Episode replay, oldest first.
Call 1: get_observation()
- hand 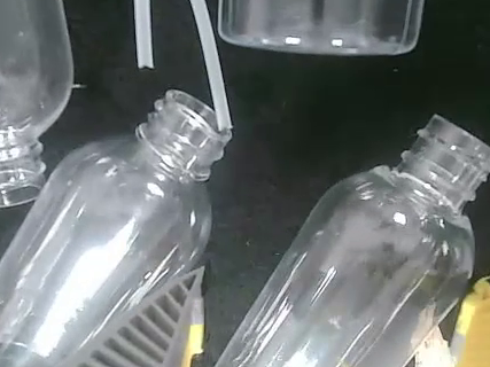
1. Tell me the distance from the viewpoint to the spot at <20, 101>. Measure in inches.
4.8
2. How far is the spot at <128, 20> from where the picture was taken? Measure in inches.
5.6
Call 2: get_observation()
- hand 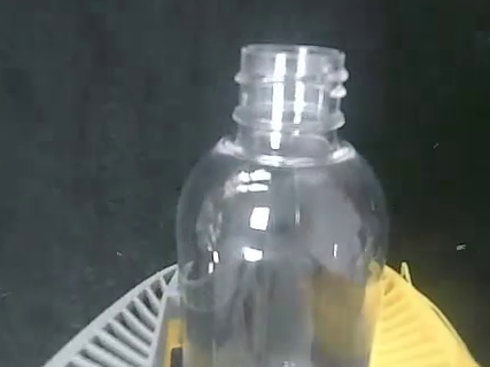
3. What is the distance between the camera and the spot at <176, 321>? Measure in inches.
4.3
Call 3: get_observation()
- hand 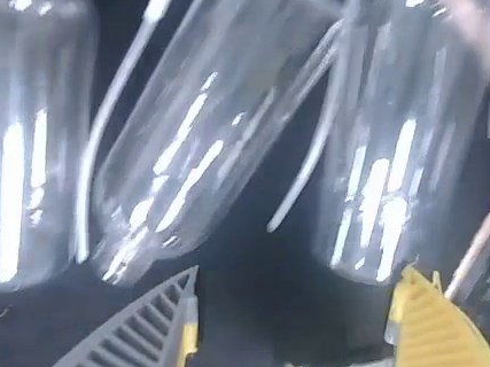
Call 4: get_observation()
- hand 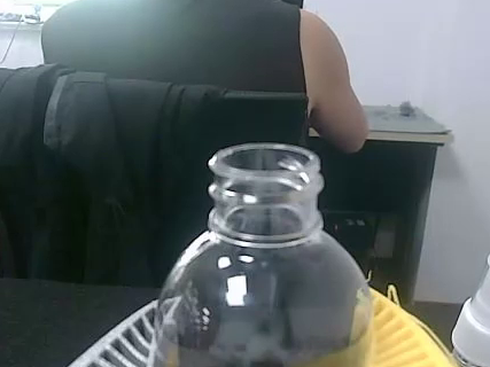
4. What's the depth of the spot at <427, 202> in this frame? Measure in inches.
68.2
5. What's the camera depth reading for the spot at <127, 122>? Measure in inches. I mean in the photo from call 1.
6.0
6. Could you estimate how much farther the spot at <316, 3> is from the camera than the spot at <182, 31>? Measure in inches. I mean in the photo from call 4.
41.7
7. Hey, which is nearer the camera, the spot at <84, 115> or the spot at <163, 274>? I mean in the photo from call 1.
spot at <163, 274>
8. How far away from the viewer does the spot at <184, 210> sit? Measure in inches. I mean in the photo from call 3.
7.8
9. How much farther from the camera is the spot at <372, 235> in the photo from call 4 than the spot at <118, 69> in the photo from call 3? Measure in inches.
60.1
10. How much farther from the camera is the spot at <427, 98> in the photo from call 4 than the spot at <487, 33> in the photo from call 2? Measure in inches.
63.9
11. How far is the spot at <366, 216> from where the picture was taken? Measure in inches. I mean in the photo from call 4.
67.0
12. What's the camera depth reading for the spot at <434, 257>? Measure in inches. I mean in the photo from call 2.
6.0
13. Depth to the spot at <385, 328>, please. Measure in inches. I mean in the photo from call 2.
4.1
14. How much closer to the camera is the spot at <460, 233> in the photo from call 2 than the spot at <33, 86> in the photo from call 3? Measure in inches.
1.0
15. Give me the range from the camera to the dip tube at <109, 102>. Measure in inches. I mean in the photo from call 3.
7.4
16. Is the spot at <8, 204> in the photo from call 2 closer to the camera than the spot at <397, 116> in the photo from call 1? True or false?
False.
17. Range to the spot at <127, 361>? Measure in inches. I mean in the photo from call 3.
3.8
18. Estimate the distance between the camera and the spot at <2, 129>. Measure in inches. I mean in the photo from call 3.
7.1
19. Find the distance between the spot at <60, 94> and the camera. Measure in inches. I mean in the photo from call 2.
6.4
